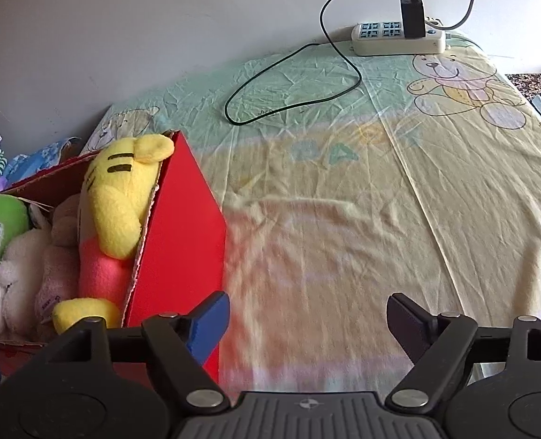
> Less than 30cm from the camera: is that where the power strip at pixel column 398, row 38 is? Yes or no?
No
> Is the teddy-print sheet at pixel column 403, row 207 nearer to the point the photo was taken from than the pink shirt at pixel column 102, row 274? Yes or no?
No
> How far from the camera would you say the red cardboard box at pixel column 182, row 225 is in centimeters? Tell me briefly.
26.2cm or so.
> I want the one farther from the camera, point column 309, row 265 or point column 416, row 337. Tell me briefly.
Point column 309, row 265 is the farther one.
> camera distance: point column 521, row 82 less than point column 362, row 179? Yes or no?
No
